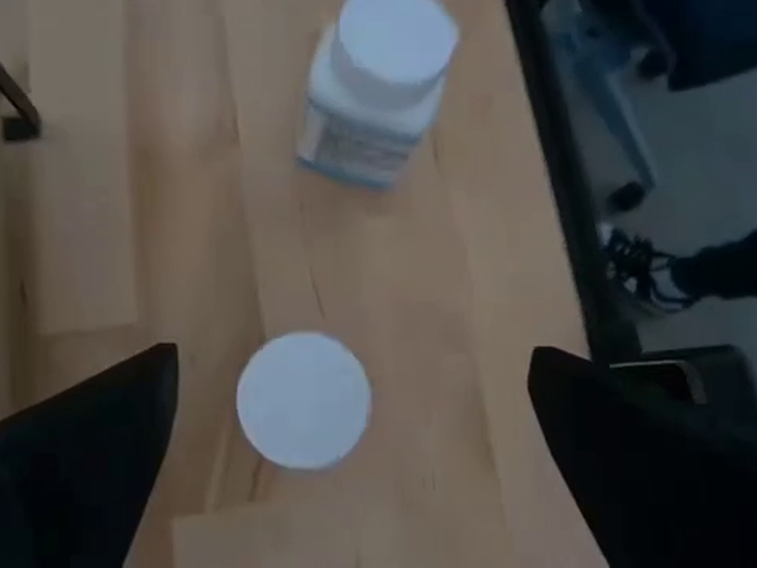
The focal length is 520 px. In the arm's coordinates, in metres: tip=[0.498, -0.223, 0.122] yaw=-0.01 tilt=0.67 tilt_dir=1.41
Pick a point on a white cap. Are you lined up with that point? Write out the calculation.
White cap: pixel (302, 390)
Where the gripper would land, going straight down: (339, 393)
Offset right in the picture: about -0.010 m
Offset up in the picture: about 0.000 m
Picture right, in the arm's axes = (cos(yaw), sin(yaw)) = (cos(-0.01), sin(-0.01)) = (1.000, -0.010)
Picture up, in the arm's axes = (-sin(yaw), cos(yaw)) = (0.010, 1.000)
Move = offset right * picture right + offset up * picture up = -0.010 * (1.000, -0.010) + 0.000 * (0.010, 1.000) = (-0.010, 0.000) m
New position = tip + move = (0.498, -0.223) + (-0.010, 0.000) = (0.488, -0.223) m
Length of the move = sqrt((-0.010)^2 + 0.000^2) = 0.010 m
Lined up (within 0.02 m)? 0.010 < 0.02, so yes
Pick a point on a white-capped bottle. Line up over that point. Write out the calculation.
White-capped bottle: pixel (380, 64)
Where the gripper would land, going straight down: (339, 393)
Offset right in the picture: about 0.013 m
Offset up in the picture: about 0.100 m
Picture right, in the arm's axes = (cos(yaw), sin(yaw)) = (cos(-0.01), sin(-0.01)) = (1.000, -0.010)
Picture up, in the arm's axes = (-sin(yaw), cos(yaw)) = (0.010, 1.000)
Move = offset right * picture right + offset up * picture up = 0.013 * (1.000, -0.010) + 0.100 * (0.010, 1.000) = (0.014, 0.100) m
New position = tip + move = (0.498, -0.223) + (0.014, 0.100) = (0.512, -0.123) m
Length of the move = sqrt(0.014^2 + 0.100^2) = 0.101 m
Already lined up (within 0.02 m)? 0.101 >= 0.02, so no
